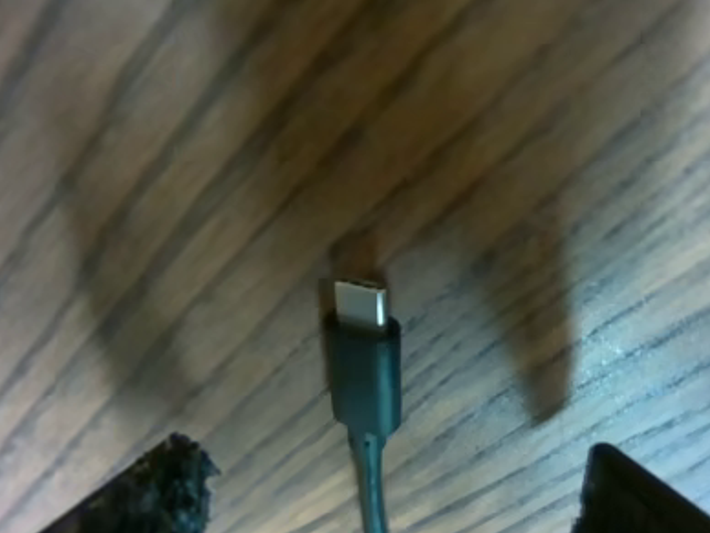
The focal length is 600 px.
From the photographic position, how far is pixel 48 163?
0.089 meters

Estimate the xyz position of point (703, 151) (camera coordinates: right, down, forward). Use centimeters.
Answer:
(5.0, -1.7, 8.2)

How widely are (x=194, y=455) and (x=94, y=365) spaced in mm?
28

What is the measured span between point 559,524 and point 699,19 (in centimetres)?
9.5

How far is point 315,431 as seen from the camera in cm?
11.0

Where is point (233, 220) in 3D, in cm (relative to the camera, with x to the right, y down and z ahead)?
(-1.8, -0.7, 9.1)

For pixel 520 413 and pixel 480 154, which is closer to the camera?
pixel 480 154

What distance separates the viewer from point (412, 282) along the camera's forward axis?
0.309 feet

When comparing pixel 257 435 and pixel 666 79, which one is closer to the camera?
pixel 666 79

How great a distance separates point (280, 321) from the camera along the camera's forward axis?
0.099 m

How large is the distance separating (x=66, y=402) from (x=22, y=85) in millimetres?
56

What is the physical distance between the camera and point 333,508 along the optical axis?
11.9 centimetres

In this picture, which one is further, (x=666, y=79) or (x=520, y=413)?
(x=520, y=413)

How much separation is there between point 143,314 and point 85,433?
3.0 centimetres

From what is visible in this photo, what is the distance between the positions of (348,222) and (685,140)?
5.0 centimetres

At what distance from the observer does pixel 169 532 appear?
0.080 m

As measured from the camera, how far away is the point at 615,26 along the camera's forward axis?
0.075 meters

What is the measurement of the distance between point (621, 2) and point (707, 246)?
0.131ft

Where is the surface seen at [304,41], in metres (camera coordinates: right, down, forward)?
(-0.007, -0.030, 0.079)

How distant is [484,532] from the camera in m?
0.120

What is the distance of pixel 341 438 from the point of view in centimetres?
11.0
